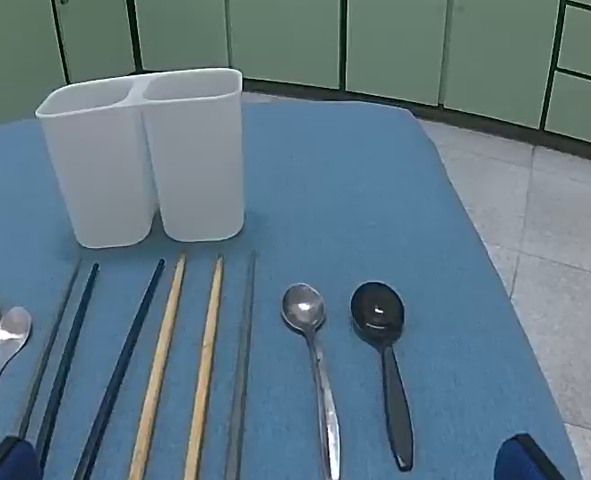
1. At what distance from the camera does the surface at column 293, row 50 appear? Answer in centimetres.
199 centimetres
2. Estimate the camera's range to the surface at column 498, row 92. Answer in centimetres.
174 centimetres
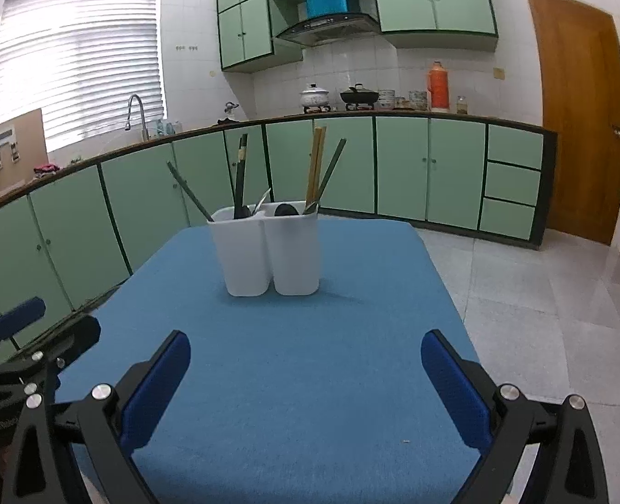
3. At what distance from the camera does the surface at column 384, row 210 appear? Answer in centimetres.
193 centimetres
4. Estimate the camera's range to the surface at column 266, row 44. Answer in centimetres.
186 centimetres
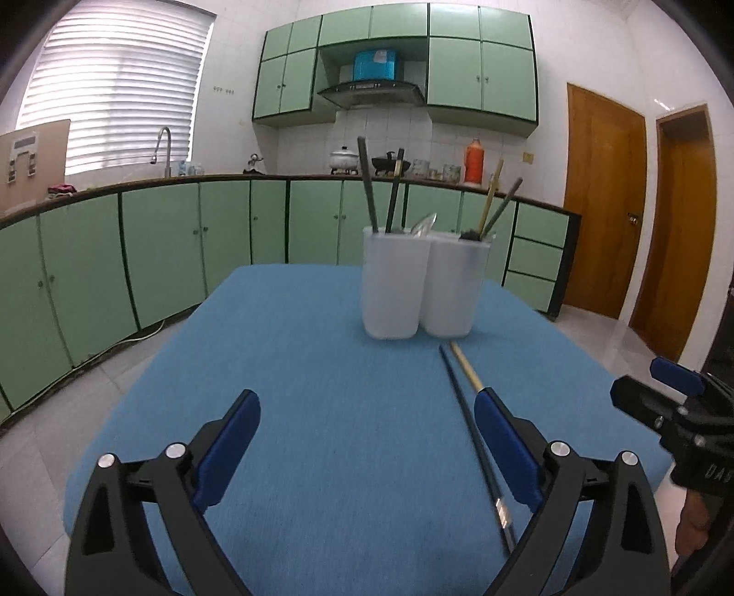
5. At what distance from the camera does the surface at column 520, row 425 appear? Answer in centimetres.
8 centimetres
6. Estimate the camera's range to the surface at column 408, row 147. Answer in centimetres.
207 centimetres
